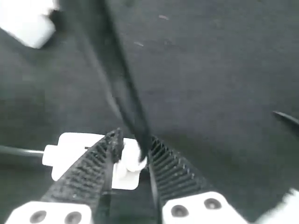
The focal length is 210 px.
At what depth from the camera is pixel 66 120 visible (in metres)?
0.147

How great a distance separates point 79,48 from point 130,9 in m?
0.044

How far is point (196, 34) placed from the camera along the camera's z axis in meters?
0.146

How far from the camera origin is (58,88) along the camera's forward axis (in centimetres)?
14.8

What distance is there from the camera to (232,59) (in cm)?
14.5

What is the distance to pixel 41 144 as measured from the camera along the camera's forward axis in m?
0.147

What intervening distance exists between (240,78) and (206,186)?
3.44 inches

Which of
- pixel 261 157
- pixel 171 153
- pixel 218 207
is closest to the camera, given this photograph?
pixel 218 207

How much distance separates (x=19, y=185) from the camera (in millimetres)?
147

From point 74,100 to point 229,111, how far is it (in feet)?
0.348

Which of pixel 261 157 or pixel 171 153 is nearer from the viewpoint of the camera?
pixel 171 153

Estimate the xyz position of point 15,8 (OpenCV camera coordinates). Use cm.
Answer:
(-8.1, -6.2, 13.1)

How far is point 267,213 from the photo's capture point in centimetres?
14.1

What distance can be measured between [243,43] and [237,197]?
0.342 ft

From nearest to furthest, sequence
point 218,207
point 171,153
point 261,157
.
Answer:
point 218,207
point 171,153
point 261,157

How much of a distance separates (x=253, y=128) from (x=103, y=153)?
10.0 cm

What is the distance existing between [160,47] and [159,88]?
28 millimetres

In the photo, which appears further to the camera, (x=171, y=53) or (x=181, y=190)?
(x=171, y=53)

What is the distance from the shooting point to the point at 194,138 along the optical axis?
0.473ft

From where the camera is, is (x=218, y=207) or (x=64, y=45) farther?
(x=64, y=45)

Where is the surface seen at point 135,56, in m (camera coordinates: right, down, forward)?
(-0.008, -0.036, 0.147)

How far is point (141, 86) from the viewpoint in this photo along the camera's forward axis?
0.480 feet

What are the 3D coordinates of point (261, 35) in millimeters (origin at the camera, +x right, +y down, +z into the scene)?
(77, -50, 144)
